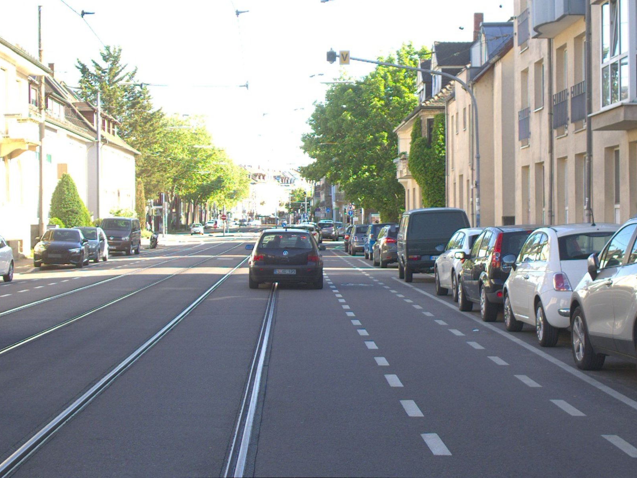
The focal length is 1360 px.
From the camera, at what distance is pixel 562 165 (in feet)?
113

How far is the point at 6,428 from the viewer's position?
399 inches

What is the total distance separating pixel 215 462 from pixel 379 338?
9.15m

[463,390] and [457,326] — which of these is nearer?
[463,390]

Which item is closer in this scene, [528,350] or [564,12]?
[528,350]

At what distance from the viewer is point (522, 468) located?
8659mm

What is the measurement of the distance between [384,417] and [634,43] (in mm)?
16231

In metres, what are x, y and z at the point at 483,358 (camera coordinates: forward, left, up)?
(15.49, -1.87, -1.34)

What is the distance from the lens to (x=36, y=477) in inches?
321

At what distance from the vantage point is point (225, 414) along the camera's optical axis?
10.9 metres

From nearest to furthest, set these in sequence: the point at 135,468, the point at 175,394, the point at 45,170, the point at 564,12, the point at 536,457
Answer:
1. the point at 135,468
2. the point at 536,457
3. the point at 175,394
4. the point at 564,12
5. the point at 45,170

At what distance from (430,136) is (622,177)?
122 ft

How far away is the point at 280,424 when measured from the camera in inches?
403

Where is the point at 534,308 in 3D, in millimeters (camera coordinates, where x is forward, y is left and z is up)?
(18018, -2843, -913)

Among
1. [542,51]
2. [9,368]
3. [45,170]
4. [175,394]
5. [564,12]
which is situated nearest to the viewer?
[175,394]

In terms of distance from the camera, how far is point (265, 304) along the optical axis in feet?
81.2

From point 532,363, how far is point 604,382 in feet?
5.61

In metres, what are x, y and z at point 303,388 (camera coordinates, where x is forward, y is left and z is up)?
(12.47, 0.13, -1.36)

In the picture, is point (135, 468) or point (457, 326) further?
point (457, 326)

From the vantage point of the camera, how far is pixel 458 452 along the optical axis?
365 inches

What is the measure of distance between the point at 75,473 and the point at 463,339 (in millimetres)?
10047

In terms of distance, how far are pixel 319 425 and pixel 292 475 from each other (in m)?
2.08

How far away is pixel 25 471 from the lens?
8319 millimetres
